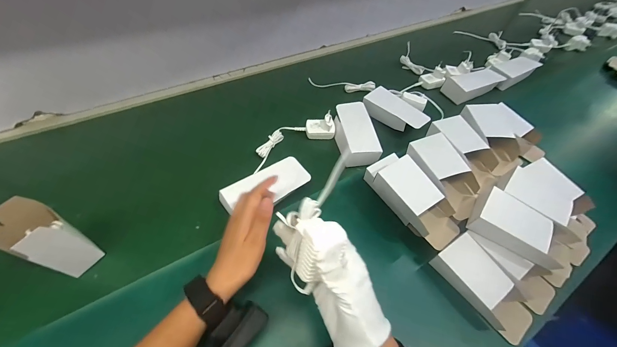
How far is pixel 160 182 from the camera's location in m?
0.506

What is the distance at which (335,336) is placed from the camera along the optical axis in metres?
0.261

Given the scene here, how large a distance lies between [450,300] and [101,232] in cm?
56.4

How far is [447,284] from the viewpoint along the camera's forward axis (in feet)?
1.270

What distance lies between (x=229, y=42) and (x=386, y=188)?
0.583 meters

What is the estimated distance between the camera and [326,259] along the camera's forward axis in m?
0.234

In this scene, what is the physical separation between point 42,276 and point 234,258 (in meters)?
0.310

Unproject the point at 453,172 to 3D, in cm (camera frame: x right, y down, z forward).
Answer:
(23.1, -0.1, 41.3)

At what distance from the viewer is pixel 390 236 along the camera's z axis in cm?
45.2

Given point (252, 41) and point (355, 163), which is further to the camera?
point (252, 41)

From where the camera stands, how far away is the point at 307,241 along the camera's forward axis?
0.807ft

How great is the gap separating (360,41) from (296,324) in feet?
2.630

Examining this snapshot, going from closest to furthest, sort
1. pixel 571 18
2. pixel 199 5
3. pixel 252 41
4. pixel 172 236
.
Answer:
pixel 172 236
pixel 199 5
pixel 252 41
pixel 571 18

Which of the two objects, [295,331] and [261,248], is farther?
[295,331]

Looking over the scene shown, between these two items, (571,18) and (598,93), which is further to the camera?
(571,18)

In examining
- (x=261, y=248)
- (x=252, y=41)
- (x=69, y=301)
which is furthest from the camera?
(x=252, y=41)

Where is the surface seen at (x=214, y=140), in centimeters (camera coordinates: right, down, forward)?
(-20.6, -7.1, 56.7)

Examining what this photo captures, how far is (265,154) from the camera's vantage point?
51.2 centimetres

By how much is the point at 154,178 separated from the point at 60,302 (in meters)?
0.226

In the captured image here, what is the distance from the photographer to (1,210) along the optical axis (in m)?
0.310

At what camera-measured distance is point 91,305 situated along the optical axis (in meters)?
0.354

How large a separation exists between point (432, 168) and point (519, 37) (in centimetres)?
124.1

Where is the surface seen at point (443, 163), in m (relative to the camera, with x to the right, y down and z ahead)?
(0.222, -0.017, 0.428)
